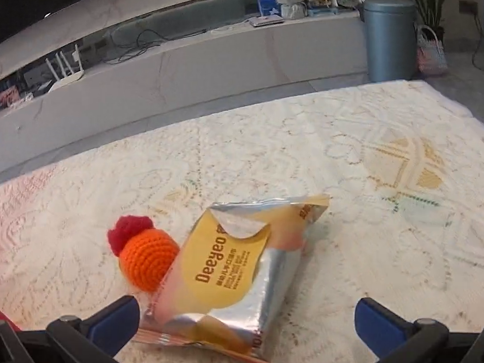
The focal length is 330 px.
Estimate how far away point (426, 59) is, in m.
1.312
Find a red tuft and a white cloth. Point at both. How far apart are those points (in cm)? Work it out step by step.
Red tuft: pixel (128, 226), depth ~ 20.8 cm
White cloth: pixel (437, 224), depth ~ 21.4 cm
Gap in the image plane ~ 21.5 cm
Depth gap = 21.4 - 20.8 = 0.6 cm
Total distance = sqrt(gap in the image plane**2 + depth gap**2) = sqrt(21.5**2 + 0.6**2) = 21.5 cm
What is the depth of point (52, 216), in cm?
31.9
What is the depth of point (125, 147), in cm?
40.2
